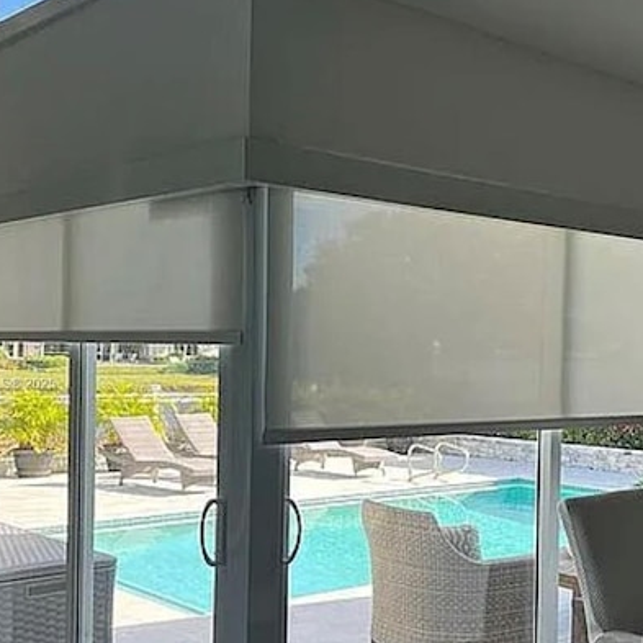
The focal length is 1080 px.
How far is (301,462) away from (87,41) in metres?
1.42

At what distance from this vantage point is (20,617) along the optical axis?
154 inches

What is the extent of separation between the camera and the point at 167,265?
294 cm

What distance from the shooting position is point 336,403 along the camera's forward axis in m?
2.82

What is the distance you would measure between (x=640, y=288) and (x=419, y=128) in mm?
1187

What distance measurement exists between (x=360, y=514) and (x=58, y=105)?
1.57m

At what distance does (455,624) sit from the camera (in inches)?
134

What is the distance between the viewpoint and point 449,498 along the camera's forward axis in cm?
334

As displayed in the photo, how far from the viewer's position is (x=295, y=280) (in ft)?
9.07

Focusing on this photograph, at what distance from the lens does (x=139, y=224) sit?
305 centimetres

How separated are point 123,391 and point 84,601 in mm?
728

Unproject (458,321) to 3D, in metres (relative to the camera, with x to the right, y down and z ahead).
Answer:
(0.40, 0.00, 3.12)

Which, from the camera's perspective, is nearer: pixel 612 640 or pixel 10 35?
pixel 612 640

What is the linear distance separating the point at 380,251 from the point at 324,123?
1.22 ft

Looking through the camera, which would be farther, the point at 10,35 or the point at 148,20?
the point at 10,35

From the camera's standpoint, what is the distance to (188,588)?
302 cm

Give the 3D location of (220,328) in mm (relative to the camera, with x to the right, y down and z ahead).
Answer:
(-255, 18, 2757)

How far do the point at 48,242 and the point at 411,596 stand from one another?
1.59 metres

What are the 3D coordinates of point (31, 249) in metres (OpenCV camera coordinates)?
(-0.94, -0.23, 3.60)

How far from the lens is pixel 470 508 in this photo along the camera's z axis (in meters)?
3.42
